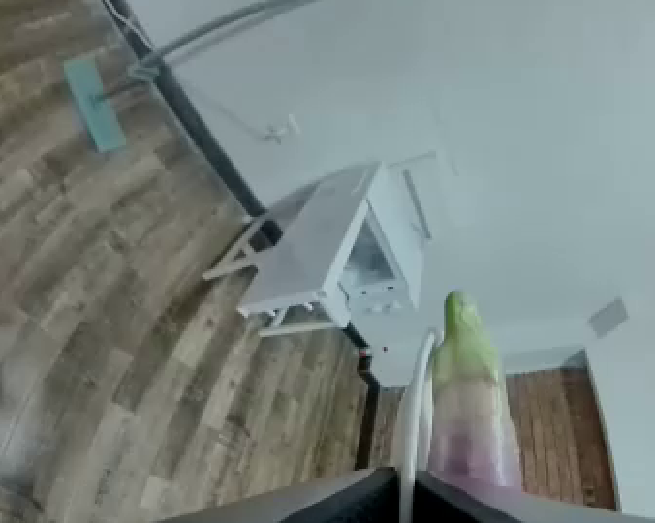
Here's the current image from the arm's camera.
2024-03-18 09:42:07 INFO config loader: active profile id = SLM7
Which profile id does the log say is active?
SLM7
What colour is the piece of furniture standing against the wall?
The piece of furniture is white.
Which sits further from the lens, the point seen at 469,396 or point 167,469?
point 167,469
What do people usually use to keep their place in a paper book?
A bookmark
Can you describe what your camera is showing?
I see a tilted view of a room with pale walls, a wood-look floor and some furniture, with an object close to my gripper.
